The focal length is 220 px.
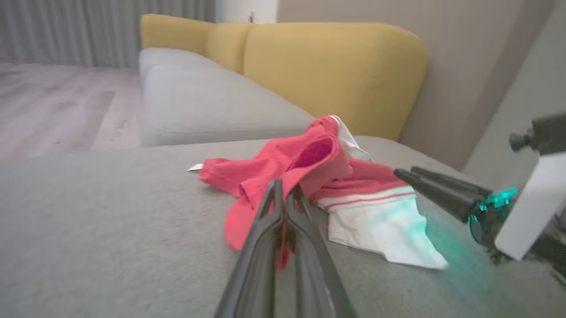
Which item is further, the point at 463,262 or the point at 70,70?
the point at 70,70

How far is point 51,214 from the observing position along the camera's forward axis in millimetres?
197

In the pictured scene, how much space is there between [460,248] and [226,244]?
275mm

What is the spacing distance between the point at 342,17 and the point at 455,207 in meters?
1.146

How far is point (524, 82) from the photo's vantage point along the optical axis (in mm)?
645

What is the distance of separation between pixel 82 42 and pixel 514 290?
3834 millimetres

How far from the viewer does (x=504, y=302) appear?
0.204 meters

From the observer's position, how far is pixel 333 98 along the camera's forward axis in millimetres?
776

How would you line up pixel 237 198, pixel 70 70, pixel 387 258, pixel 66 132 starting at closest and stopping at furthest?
pixel 387 258, pixel 237 198, pixel 66 132, pixel 70 70

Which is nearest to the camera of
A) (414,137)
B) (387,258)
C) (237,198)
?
(387,258)

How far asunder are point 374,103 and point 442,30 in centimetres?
31.4

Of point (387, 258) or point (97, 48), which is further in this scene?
point (97, 48)

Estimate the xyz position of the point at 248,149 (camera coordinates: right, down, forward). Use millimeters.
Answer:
(-62, -34, 383)

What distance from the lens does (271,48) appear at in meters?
1.144

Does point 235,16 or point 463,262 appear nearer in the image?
point 463,262

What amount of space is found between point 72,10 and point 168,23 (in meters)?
1.239

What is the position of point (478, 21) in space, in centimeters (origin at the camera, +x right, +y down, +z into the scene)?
(55.2, -41.9, 57.8)

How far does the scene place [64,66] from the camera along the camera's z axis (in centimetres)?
237.9

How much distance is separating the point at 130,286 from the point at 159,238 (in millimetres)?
44

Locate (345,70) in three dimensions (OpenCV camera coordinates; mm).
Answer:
(205, -328, 717)

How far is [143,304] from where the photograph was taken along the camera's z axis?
147mm

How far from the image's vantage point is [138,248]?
0.595 feet

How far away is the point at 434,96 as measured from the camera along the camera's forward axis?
708 millimetres
